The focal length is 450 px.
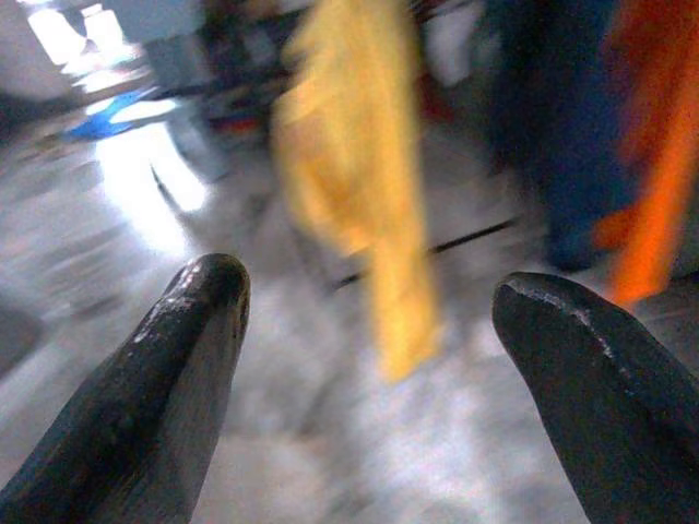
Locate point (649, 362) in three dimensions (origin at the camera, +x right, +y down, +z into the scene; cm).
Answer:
(4.2, 1.5, 6.3)

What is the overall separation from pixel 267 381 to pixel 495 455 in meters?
0.49

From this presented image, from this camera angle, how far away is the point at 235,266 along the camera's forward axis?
98 mm

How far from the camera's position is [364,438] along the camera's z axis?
0.84 metres

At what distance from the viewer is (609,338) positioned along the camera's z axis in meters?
0.07

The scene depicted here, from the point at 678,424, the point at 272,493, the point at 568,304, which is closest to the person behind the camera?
the point at 678,424

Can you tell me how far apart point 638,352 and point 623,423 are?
0.41 inches

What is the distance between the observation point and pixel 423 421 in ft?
2.77

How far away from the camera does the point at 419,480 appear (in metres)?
0.78

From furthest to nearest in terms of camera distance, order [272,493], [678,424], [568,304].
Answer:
[272,493] > [568,304] > [678,424]

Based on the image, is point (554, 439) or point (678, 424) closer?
point (678, 424)

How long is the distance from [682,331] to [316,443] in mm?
746

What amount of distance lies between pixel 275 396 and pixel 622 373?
94.6 cm

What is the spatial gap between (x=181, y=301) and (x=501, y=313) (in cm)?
6.8

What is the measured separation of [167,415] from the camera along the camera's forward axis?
5.9 centimetres

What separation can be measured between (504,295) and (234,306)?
5.8cm

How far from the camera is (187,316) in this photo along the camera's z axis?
7.1 cm

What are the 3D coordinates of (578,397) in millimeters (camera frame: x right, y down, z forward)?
(37, 23, 73)

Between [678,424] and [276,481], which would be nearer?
[678,424]

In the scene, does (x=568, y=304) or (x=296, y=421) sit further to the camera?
(x=296, y=421)

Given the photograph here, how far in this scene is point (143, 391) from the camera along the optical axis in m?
0.06

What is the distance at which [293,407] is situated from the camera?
917mm

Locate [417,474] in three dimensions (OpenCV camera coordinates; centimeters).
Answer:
(11.3, 38.3, 78.7)
